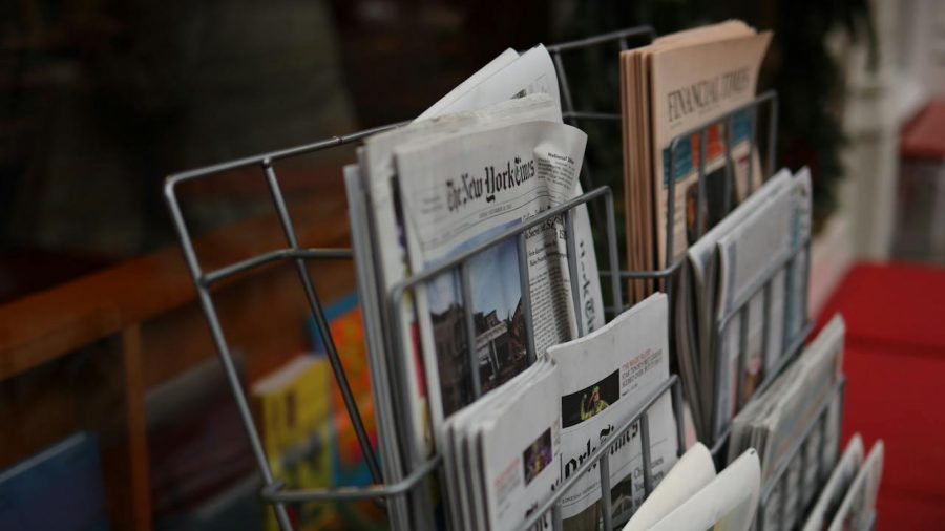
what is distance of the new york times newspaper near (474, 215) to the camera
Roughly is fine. 4 feet.
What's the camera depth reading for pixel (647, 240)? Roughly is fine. Depth: 5 feet.
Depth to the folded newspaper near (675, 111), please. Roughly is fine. Close to 5 feet.
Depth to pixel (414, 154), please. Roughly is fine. The camera is 3 feet from pixel (414, 154).
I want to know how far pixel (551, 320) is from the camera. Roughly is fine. Depth: 4 feet.
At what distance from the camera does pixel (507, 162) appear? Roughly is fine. Its depth is about 4 feet.
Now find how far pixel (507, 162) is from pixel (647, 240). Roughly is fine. I'd say 1 foot.
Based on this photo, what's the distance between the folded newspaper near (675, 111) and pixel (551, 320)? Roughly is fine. 1 foot
